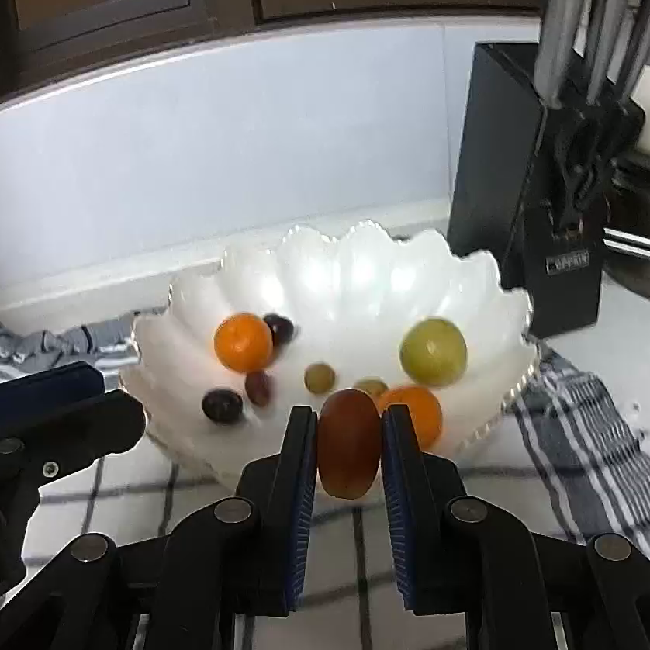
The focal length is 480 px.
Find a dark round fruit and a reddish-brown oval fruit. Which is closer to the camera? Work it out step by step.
Dark round fruit: at (223, 406), depth: about 31.3 cm
Reddish-brown oval fruit: at (347, 430), depth: about 11.5 cm
Comparison: 11.5 < 31.3
Answer: reddish-brown oval fruit
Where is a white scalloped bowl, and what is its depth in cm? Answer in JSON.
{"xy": [351, 293], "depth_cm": 42.8}
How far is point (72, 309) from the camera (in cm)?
45.4
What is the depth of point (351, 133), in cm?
45.2
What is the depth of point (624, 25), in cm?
23.4
